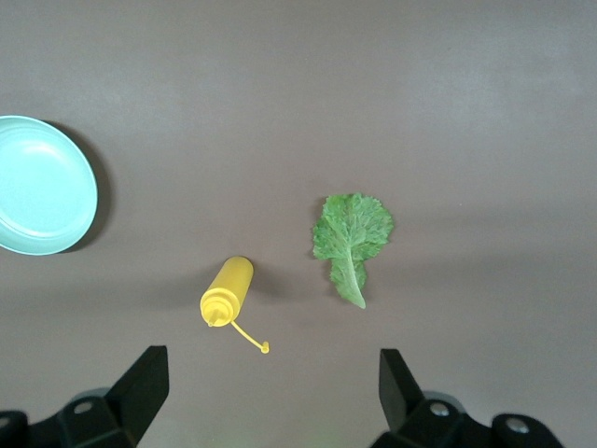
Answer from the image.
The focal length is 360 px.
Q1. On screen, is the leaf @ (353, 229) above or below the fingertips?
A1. In the shot, the leaf @ (353, 229) is above the fingertips.

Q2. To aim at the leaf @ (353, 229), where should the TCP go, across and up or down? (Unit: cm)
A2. 9.1 centimetres right and 1.2 centimetres up should do it.

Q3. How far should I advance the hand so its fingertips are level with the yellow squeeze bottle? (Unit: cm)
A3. Estimated 24.8 centimetres.

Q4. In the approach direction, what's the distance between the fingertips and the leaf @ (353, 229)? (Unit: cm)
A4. 37.0 centimetres ahead.

